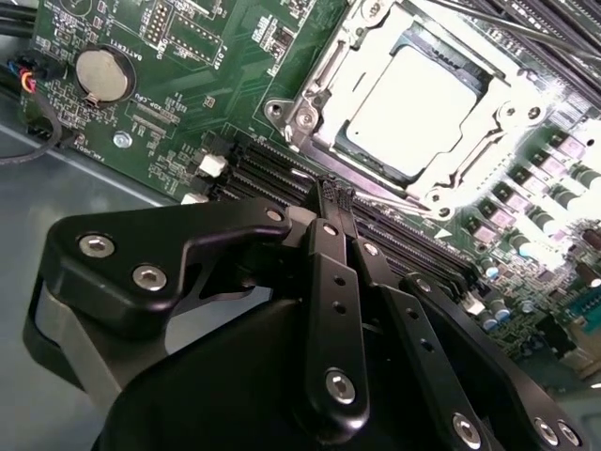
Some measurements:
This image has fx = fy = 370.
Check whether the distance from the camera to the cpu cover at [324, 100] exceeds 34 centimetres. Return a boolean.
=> False
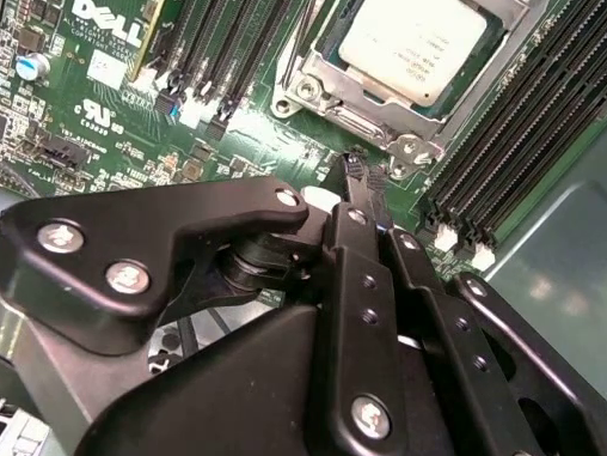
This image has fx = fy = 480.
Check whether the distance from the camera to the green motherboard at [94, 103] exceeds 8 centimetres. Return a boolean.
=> True
